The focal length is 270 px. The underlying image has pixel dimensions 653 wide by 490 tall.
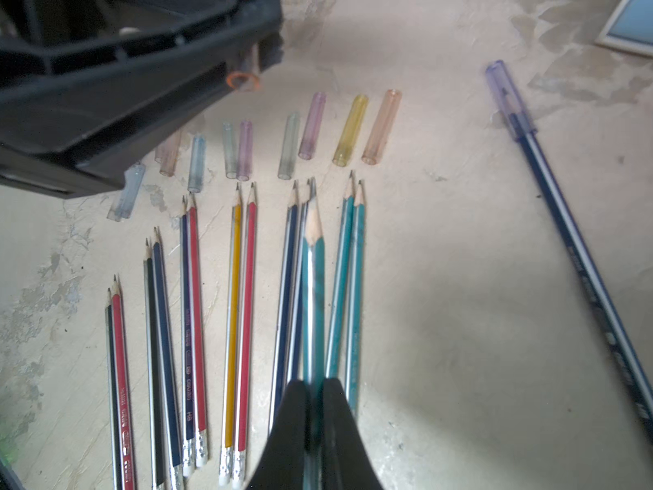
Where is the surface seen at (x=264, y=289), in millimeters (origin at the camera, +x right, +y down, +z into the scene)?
(-44, 29, 193)

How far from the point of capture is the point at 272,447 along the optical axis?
0.066 metres

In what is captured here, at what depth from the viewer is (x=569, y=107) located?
159mm

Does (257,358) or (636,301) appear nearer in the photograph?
(636,301)

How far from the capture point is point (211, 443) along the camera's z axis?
0.181m

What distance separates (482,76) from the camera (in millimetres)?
177

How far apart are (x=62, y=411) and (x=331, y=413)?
292 mm

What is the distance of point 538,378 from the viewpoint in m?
0.139

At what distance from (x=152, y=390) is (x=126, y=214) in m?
0.152

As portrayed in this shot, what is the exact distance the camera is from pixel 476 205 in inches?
6.41

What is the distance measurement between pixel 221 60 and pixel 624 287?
0.195 metres

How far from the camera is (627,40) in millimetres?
144

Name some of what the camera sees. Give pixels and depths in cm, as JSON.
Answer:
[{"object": "pencils", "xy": [234, 297], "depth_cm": 19.2}, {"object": "table", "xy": [455, 317], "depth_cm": 15.4}, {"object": "capped pen", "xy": [574, 234], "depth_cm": 14.1}]

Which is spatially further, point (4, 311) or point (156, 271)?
point (4, 311)

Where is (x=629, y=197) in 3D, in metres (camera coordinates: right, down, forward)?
(0.149, -0.022, 0.143)

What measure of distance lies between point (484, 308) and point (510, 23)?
167 mm

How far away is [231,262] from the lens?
0.649 ft

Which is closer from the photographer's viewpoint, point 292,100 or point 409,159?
point 409,159
